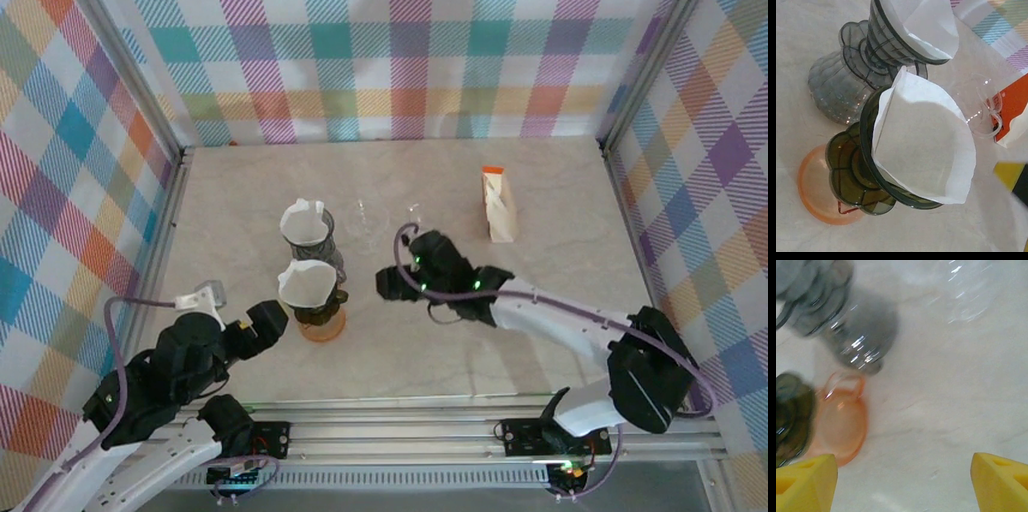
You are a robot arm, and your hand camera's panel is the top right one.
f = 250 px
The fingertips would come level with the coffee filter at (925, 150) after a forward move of 14.7 cm.
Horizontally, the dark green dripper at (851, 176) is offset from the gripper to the left.
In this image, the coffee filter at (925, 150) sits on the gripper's right.
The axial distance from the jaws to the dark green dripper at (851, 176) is 13.9 cm.
